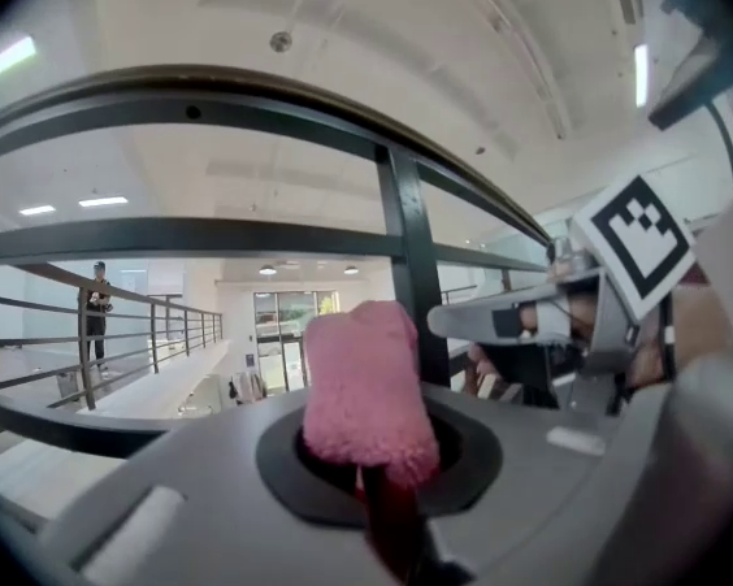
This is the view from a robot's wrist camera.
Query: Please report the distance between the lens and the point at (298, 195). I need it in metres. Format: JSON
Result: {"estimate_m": 3.933}
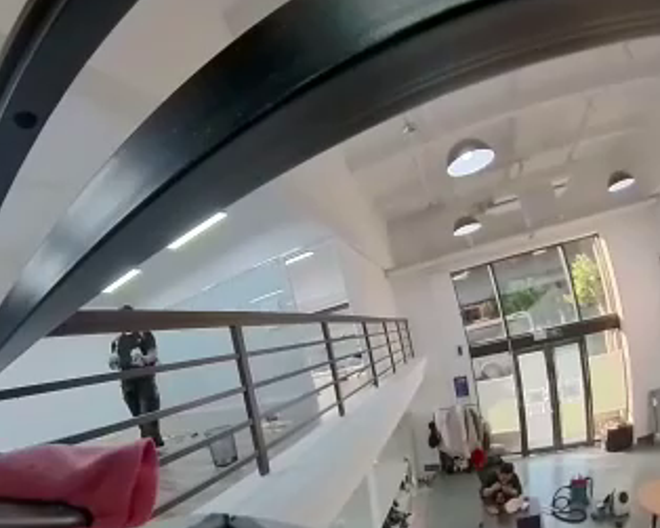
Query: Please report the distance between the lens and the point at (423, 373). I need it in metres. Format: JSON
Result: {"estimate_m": 6.179}
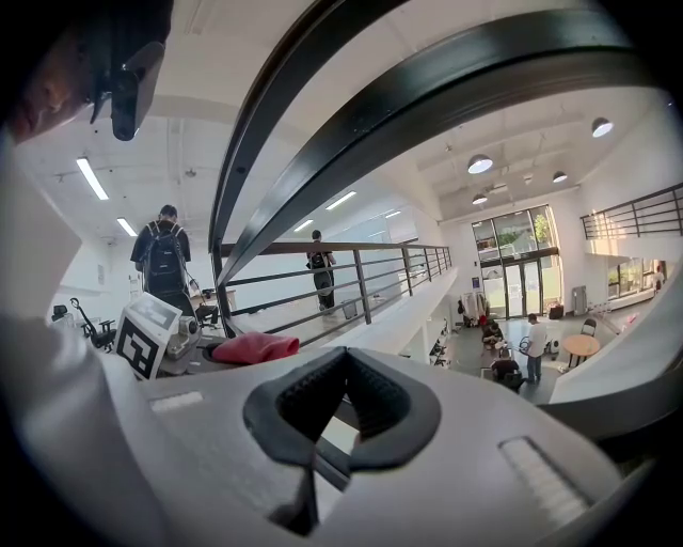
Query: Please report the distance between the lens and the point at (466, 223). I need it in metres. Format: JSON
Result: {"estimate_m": 5.439}
